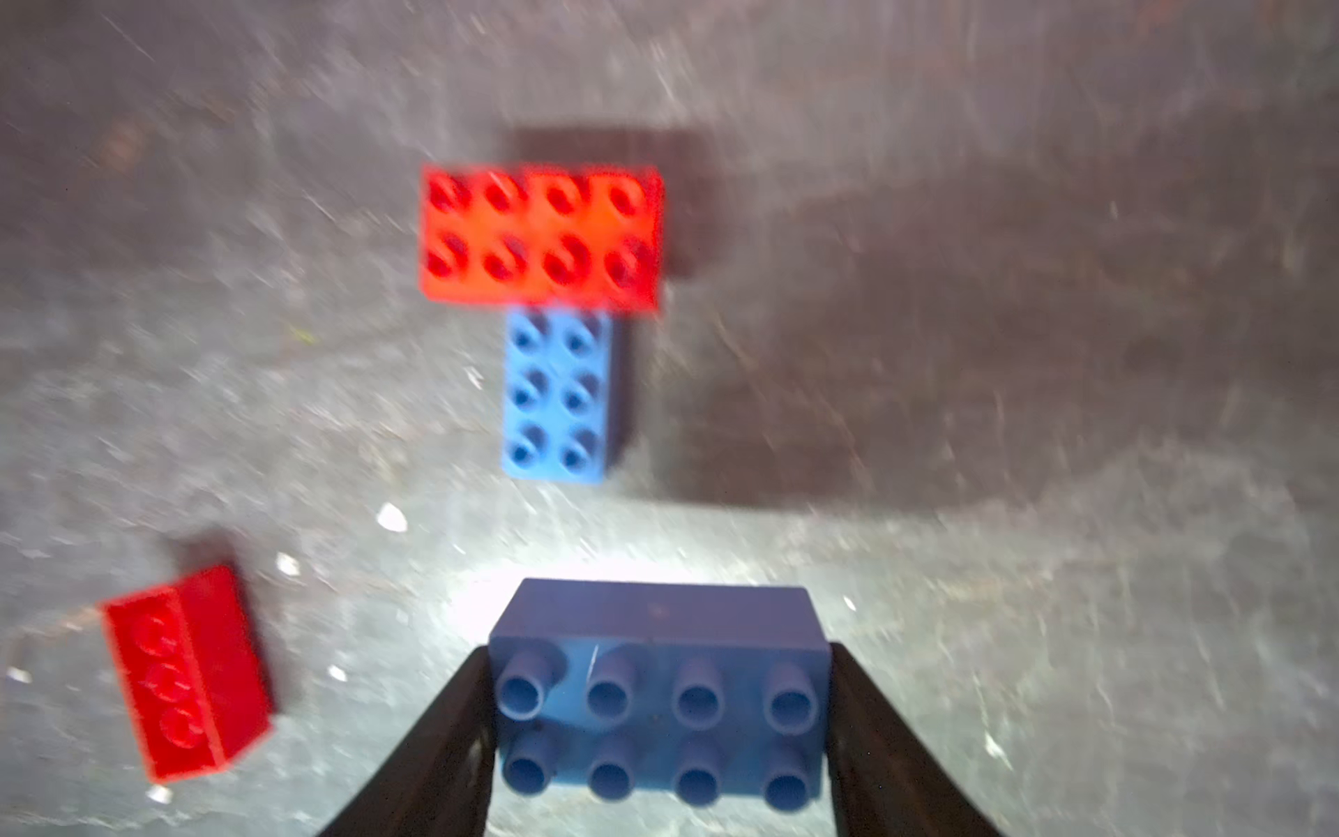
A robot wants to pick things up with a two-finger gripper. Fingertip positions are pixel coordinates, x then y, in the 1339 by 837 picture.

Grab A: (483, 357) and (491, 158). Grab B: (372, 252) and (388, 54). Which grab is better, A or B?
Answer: A

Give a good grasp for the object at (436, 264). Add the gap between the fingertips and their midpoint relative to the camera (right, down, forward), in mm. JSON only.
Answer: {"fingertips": [[565, 354], [573, 164]], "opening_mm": 55, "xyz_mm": [-29, -44, 148]}

